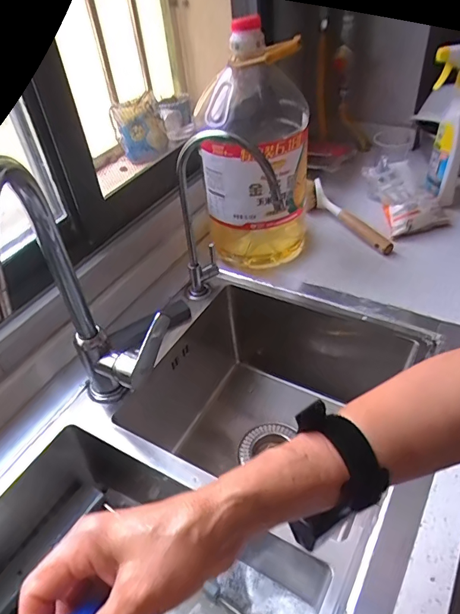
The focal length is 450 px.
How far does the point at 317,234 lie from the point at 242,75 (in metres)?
0.332

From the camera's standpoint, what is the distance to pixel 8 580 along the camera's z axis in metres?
0.562

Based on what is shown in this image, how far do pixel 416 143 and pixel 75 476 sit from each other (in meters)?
0.996

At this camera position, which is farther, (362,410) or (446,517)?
(446,517)

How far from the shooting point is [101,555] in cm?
24.9

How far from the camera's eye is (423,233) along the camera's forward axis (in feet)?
2.796

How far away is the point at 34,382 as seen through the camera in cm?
70.9

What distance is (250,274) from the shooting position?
2.692 feet

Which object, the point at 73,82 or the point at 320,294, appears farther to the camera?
the point at 73,82

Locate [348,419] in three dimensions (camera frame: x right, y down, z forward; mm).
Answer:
(78, 75, 299)

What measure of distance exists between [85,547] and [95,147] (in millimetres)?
909

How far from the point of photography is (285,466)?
0.275m

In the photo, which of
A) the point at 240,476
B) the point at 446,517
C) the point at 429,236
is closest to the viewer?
the point at 240,476

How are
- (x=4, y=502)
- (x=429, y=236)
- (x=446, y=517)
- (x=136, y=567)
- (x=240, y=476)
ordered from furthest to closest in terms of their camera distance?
(x=429, y=236) → (x=4, y=502) → (x=446, y=517) → (x=240, y=476) → (x=136, y=567)

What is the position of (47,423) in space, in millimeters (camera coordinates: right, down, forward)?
(-237, 151, 587)

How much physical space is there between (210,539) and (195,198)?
0.645 m

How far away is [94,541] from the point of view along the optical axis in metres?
0.250

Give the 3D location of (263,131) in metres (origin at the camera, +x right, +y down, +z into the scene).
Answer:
(0.059, -0.308, 0.796)

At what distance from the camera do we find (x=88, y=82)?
903 mm

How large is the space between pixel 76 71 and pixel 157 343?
0.628 m

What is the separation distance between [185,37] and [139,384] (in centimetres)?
91.8

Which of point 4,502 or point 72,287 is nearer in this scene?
point 72,287

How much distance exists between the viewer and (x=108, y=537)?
0.249 meters
